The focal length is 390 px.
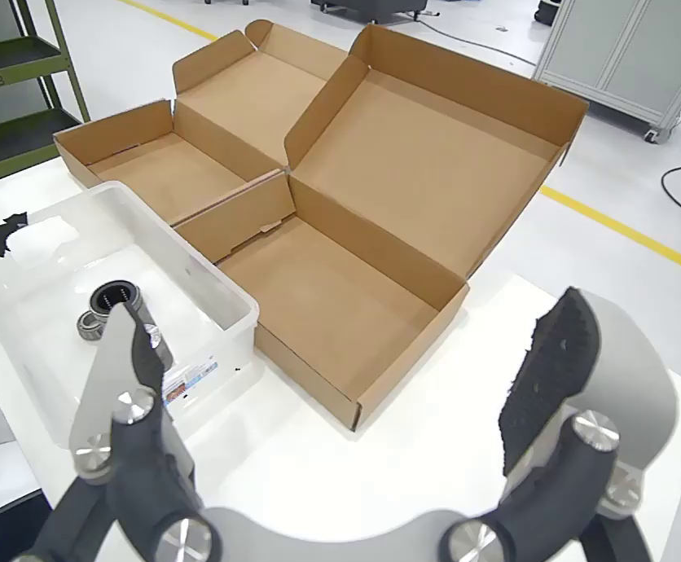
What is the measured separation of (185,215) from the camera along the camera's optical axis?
509mm

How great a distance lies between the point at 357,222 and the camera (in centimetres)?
53.1

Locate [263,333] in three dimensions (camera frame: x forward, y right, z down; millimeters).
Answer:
(417, -84, 57)

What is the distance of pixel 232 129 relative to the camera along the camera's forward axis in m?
0.660

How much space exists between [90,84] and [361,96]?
2.328 m

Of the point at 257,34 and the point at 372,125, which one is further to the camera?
the point at 257,34

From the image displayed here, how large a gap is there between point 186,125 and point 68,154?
20.5 centimetres

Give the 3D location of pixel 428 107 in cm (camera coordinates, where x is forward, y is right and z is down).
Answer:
(53.1, 11.8, -23.6)

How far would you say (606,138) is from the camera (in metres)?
2.360

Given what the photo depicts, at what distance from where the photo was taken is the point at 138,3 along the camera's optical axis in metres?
3.292

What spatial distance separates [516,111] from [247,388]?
0.460 metres

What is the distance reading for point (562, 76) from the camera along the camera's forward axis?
2.547 meters

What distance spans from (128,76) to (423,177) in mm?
2485

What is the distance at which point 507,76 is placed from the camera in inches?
17.92

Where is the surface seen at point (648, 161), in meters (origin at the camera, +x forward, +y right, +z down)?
(2.200, 1.821, -0.707)

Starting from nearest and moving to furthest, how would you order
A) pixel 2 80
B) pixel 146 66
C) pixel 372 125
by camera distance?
1. pixel 372 125
2. pixel 2 80
3. pixel 146 66

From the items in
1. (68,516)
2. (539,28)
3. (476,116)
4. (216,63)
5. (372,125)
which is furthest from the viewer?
(539,28)

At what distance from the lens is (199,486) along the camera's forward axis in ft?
1.208

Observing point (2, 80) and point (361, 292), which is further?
point (2, 80)

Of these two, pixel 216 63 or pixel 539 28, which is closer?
pixel 216 63

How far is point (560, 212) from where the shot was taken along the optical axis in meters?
1.788

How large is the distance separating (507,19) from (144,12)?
356.3cm

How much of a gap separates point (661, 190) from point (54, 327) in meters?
2.629
